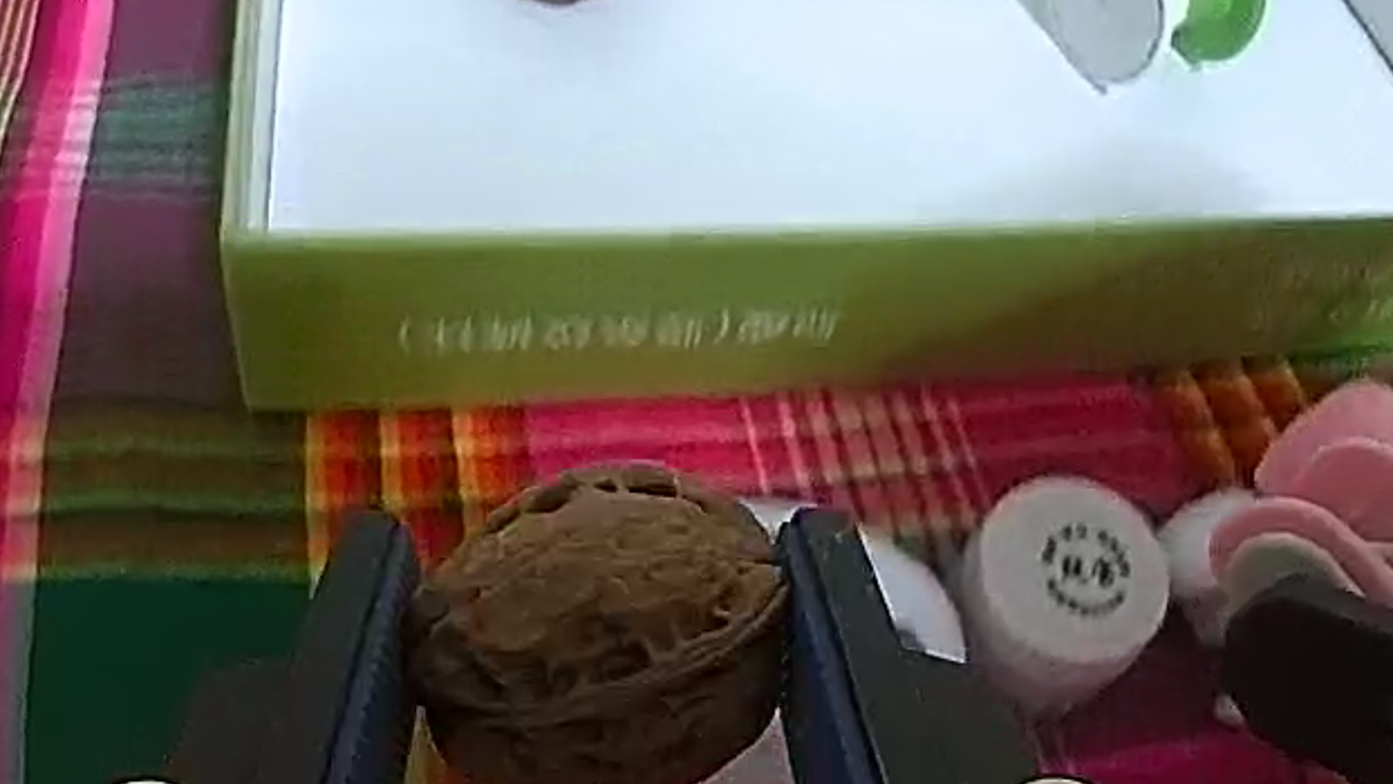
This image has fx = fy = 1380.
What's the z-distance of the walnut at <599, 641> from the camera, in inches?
4.0 inches

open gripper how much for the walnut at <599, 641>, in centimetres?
3.2 centimetres

